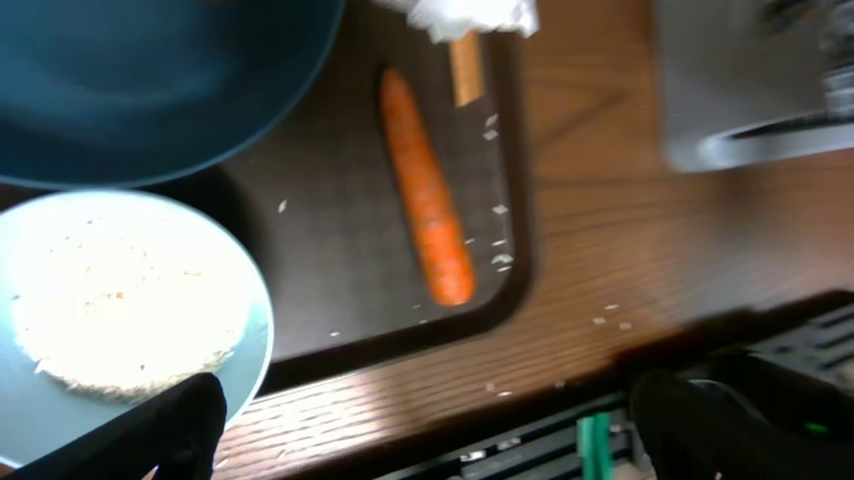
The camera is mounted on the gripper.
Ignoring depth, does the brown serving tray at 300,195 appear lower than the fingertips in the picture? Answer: no
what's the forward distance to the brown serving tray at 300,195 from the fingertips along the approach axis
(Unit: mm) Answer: 150 millimeters
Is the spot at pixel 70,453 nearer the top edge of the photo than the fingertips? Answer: no
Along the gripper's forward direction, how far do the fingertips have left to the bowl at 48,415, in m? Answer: 0.065 meters
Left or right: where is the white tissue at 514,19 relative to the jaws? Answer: right
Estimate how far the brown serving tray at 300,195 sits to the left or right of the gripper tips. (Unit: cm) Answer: left 7.0 centimeters
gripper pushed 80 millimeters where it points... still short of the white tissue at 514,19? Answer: yes
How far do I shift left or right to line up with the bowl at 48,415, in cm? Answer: left 16.8 centimeters
